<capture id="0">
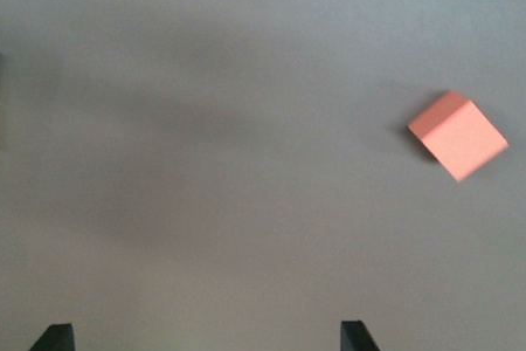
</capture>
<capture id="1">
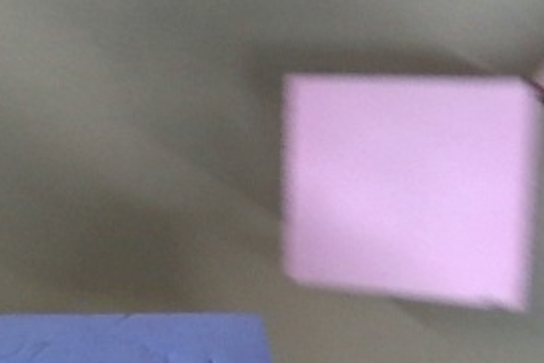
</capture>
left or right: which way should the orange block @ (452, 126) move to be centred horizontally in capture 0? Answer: left
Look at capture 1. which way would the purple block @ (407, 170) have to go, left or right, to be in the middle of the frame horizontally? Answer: left
